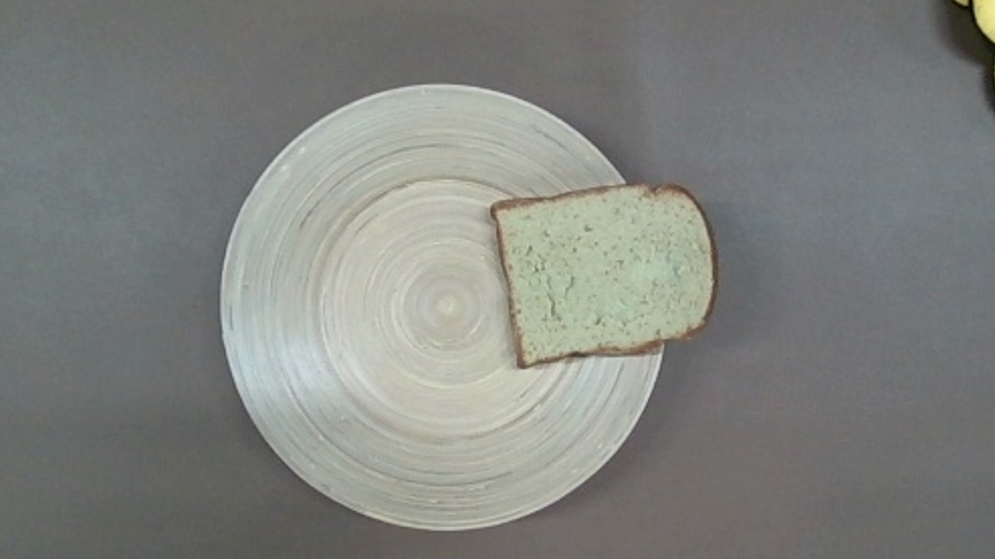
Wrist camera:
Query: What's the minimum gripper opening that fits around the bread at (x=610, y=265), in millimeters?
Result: around 141 mm
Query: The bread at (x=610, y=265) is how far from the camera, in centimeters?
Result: around 51.7 cm
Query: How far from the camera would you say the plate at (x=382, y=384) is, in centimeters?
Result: around 56.3 cm
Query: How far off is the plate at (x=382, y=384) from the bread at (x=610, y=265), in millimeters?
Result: around 185 mm
